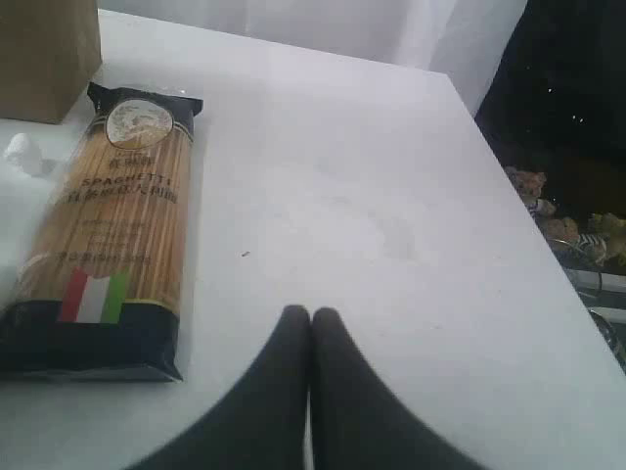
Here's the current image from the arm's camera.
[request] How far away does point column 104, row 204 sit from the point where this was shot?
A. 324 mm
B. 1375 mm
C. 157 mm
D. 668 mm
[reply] A
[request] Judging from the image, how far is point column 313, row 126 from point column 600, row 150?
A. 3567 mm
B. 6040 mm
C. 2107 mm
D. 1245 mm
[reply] C
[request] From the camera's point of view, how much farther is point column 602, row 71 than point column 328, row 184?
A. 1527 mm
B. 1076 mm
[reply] A
